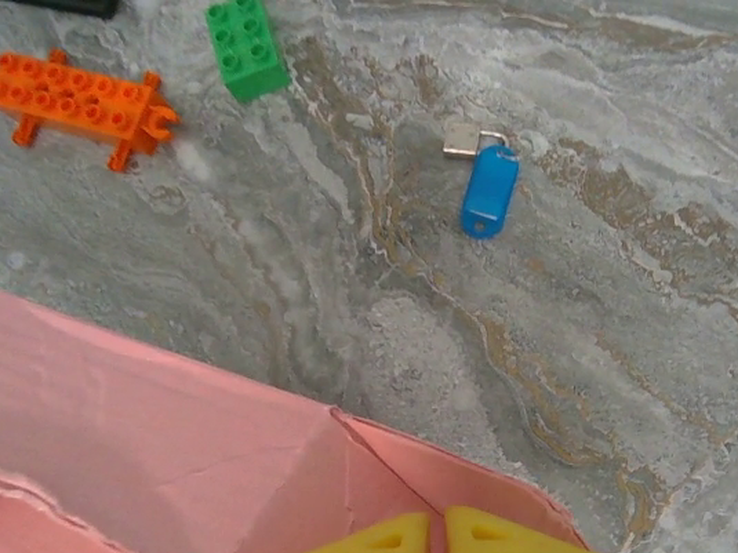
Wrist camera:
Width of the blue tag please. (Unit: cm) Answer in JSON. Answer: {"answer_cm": 2.3}
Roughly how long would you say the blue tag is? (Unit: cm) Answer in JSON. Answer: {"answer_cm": 4.8}
